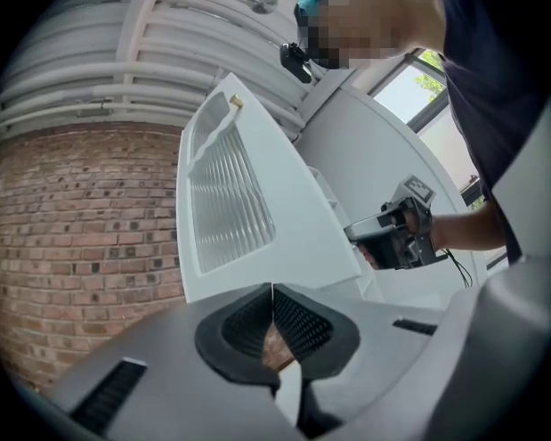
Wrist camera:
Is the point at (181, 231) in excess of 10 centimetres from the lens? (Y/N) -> Y.
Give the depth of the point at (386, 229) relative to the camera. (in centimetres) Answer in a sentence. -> Measured from the camera, the point at (386, 229) is 17.9 centimetres away.
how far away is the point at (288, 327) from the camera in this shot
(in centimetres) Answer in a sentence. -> The camera is separated from the point at (288, 327) by 8.6 centimetres.
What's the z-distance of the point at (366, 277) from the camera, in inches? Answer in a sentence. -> Looking through the camera, the point at (366, 277) is about 29.9 inches away.
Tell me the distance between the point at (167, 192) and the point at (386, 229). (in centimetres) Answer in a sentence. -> The point at (167, 192) and the point at (386, 229) are 85.5 centimetres apart.
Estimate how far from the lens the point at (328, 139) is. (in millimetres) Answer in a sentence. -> The distance between the lens and the point at (328, 139) is 1276 millimetres.
